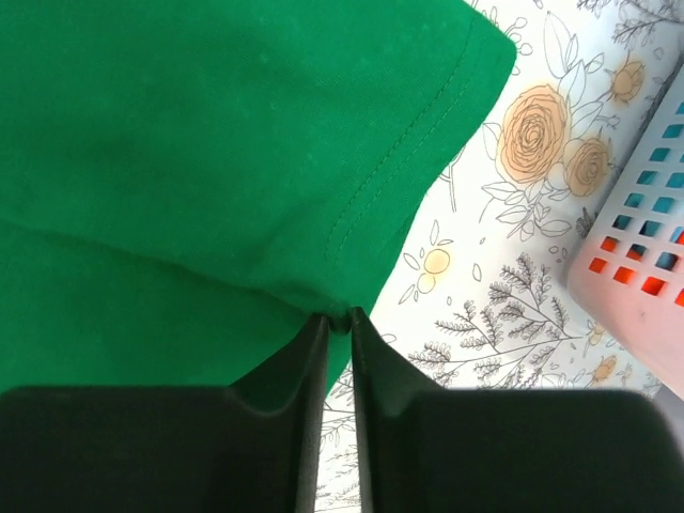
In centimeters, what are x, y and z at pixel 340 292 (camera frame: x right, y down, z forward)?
(-0.1, 1.1, 14.6)

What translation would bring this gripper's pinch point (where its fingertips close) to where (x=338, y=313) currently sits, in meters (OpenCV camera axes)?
(0.000, -0.001, -0.002)

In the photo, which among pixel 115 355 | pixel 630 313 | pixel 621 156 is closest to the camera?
pixel 115 355

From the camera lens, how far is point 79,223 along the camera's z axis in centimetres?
10.9

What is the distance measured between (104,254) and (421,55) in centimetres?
11.0

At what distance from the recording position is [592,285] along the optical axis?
183 mm

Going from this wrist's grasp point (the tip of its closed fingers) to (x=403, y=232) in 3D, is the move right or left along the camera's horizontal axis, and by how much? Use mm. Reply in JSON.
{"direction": "right", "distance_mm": 24}

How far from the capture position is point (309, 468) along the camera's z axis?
0.290 ft

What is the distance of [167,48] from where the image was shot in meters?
0.102

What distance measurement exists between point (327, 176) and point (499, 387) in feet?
0.519

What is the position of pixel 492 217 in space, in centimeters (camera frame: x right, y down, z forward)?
(6.3, -1.9, 17.8)

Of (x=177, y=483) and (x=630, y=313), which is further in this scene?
(x=630, y=313)

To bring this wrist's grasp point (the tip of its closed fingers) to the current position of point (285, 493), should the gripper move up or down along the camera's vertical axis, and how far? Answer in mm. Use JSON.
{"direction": "down", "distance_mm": 18}

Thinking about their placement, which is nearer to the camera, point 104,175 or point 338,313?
point 104,175

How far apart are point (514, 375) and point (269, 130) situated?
0.184m

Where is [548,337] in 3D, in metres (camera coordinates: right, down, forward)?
(0.112, 0.041, 0.226)

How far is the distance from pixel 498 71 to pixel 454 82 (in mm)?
18

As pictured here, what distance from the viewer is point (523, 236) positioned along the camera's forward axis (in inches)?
7.47

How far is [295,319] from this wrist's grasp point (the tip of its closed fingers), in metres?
0.015

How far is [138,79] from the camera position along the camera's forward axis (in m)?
0.103

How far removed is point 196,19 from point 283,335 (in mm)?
97

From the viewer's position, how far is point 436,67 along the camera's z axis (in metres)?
0.132

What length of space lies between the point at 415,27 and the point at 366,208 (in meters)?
0.057

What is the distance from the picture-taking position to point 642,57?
18.2 centimetres

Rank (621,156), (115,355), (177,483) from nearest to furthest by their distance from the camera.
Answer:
1. (177,483)
2. (115,355)
3. (621,156)

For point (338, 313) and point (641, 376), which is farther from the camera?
point (641, 376)

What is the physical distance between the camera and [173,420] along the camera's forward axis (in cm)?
3.2
